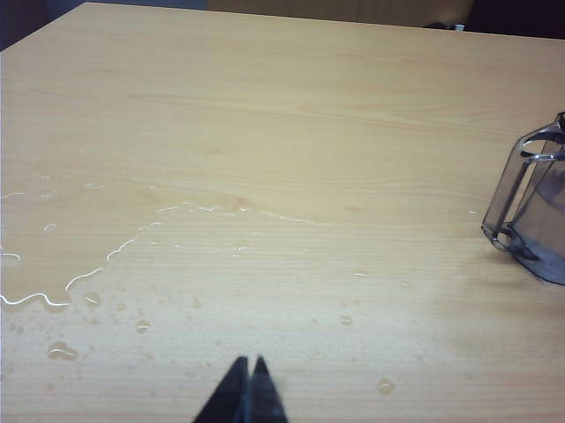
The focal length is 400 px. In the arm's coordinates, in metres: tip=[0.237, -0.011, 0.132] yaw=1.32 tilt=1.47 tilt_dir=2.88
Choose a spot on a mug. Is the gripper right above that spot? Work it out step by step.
Mug: at (531, 212)
Going straight down, the gripper lands: below the picture
Gap right in the picture ~ 0.180 m
Gap up in the picture ~ 0.173 m
Picture right, in the arm's axes = (cos(yaw), sin(yaw)) = (cos(1.32), sin(1.32)) = (0.248, 0.969)
Picture up, in the arm's axes = (-sin(yaw), cos(yaw)) = (-0.969, 0.248)
Move = gap right * picture right + gap up * picture up = 0.180 * (0.248, 0.969) + 0.173 * (-0.969, 0.248) = (-0.123, 0.217) m
Target = tip + move = (0.237, -0.011) + (-0.123, 0.217) = (0.114, 0.206) m
Distance to move = sqrt((-0.123)**2 + 0.217**2) = 0.249 m
Lined up (within 0.02 m)? 0.249 >= 0.02, so no
